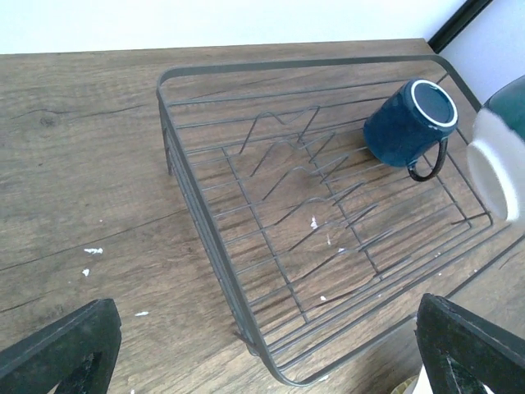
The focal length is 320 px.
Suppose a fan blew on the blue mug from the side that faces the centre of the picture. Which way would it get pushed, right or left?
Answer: right
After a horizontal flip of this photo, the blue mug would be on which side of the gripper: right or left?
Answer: left
